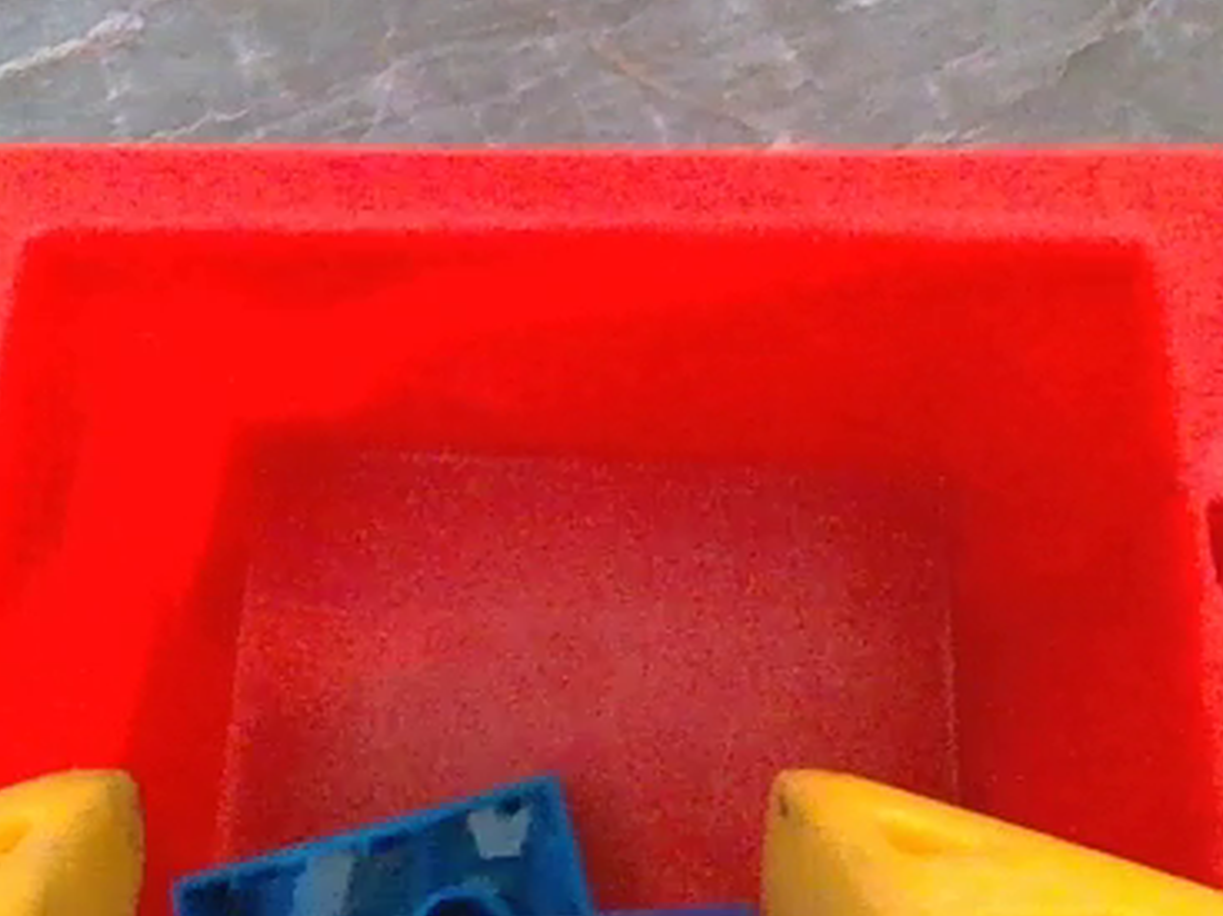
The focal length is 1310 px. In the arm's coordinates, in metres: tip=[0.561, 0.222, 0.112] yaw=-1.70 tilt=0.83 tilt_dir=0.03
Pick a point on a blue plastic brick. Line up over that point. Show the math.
Blue plastic brick: at (488, 857)
Going straight down, the gripper lands at: (551, 839)
Offset right in the image ≈ -0.007 m
Offset up in the image ≈ -0.002 m
Image right, in the arm's axes = (cos(yaw), sin(yaw)) = (cos(-1.70), sin(-1.70)) = (-0.129, -0.992)
Image up, in the arm's axes = (-sin(yaw), cos(yaw)) = (0.992, -0.129)
Move = offset right × image right + offset up × image up = -0.007 × (-0.129, -0.992) + (-0.002) × (0.992, -0.129) = (-0.001, 0.007) m
Goal = tip + move = (0.561, 0.222) + (-0.001, 0.007) = (0.560, 0.229) m
Distance to move = √((-0.001)² + 0.007²) = 0.007 m
Lined up before moving (within 0.02 m)? 0.007 < 0.02, so yes
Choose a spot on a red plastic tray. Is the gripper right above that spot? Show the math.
Red plastic tray: at (348, 487)
Going straight down, the gripper lands at: (551, 839)
Offset right in the image ≈ -0.030 m
Offset up in the image ≈ 0.049 m
Image right, in the arm's axes = (cos(yaw), sin(yaw)) = (cos(-1.70), sin(-1.70)) = (-0.129, -0.992)
Image up, in the arm's axes = (-sin(yaw), cos(yaw)) = (0.992, -0.129)
Move = offset right × image right + offset up × image up = -0.030 × (-0.129, -0.992) + 0.049 × (0.992, -0.129) = (0.052, 0.023) m
Goal = tip + move = (0.561, 0.222) + (0.052, 0.023) = (0.613, 0.245) m
Distance to move = √(0.052² + 0.023²) = 0.057 m
Lined up (within 0.02 m)? 0.057 ≥ 0.02, so no
